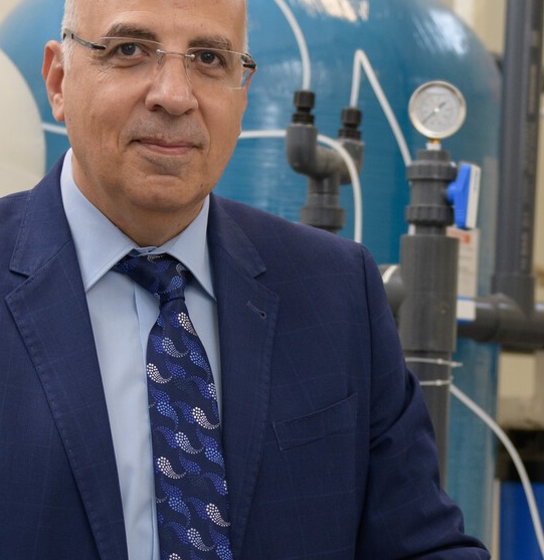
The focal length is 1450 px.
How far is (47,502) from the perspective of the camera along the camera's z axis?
112 cm

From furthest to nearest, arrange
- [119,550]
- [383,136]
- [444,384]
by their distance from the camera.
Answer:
[383,136], [444,384], [119,550]

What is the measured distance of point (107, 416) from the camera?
1.15 m

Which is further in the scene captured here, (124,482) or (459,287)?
(459,287)

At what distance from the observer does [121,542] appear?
3.68 feet

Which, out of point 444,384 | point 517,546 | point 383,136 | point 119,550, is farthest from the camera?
point 517,546

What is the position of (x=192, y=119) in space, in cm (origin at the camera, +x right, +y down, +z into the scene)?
(-7, -13, 119)

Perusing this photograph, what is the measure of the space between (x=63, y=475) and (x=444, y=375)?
0.96m

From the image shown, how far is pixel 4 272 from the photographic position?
1.20 metres

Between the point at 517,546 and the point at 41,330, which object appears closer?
the point at 41,330

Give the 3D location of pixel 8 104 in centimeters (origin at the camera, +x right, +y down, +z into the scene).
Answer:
(-36, -24, 198)

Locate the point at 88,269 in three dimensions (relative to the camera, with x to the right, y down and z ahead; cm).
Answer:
(-16, -1, 122)

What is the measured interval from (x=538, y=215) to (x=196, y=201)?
4.00 m

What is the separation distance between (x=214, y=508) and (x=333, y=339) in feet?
0.68

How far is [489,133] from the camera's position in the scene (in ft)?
9.64

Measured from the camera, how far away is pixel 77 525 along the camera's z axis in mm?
1126

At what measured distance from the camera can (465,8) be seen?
144 inches

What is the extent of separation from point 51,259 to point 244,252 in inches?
7.5

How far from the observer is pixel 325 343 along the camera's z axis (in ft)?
4.22

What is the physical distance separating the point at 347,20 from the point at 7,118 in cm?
93

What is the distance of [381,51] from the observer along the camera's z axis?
2714 millimetres

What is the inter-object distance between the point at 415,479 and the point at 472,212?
0.79m

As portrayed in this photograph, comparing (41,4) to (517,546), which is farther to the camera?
(517,546)
